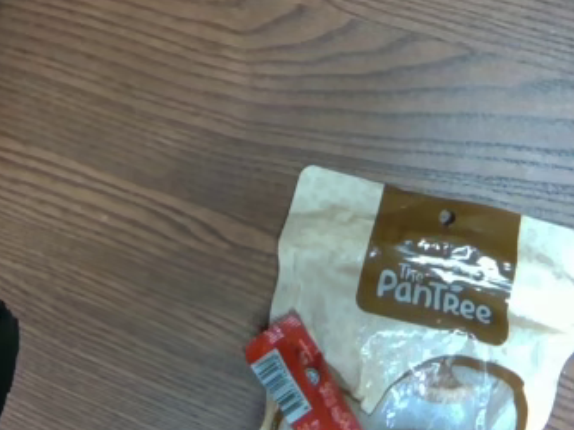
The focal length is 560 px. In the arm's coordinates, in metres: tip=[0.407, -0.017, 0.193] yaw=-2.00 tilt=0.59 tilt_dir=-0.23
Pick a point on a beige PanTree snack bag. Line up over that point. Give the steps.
Beige PanTree snack bag: pixel (440, 288)
Going straight down, the gripper lands at: (347, 244)
Error right in the picture ≈ 0.045 m
Error up in the picture ≈ -0.019 m
Picture right, in the arm's axes = (cos(yaw), sin(yaw)) = (cos(-2.00), sin(-2.00)) = (-0.416, -0.909)
Picture up, in the arm's axes = (-sin(yaw), cos(yaw)) = (0.909, -0.416)
Move = error right × picture right + error up × picture up = 0.045 × (-0.416, -0.909) + (-0.019) × (0.909, -0.416) = (-0.036, -0.033) m
Goal = tip + move = (0.407, -0.017) + (-0.036, -0.033) = (0.371, -0.050) m
Distance to move = √((-0.036)² + (-0.033)²) = 0.049 m
Already lined up (within 0.02 m)? 0.049 ≥ 0.02, so no
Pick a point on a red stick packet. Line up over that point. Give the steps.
Red stick packet: pixel (287, 363)
Going straight down, the gripper lands at: (347, 244)
Error right in the picture ≈ -0.028 m
Error up in the picture ≈ -0.057 m
Picture right, in the arm's axes = (cos(yaw), sin(yaw)) = (cos(-2.00), sin(-2.00)) = (-0.416, -0.909)
Picture up, in the arm's axes = (-sin(yaw), cos(yaw)) = (0.909, -0.416)
Move = error right × picture right + error up × picture up = -0.028 × (-0.416, -0.909) + (-0.057) × (0.909, -0.416) = (-0.040, 0.049) m
Goal = tip + move = (0.407, -0.017) + (-0.040, 0.049) = (0.367, 0.032) m
Distance to move = √((-0.040)² + 0.049²) = 0.063 m
Already lined up (within 0.02 m)? 0.063 ≥ 0.02, so no
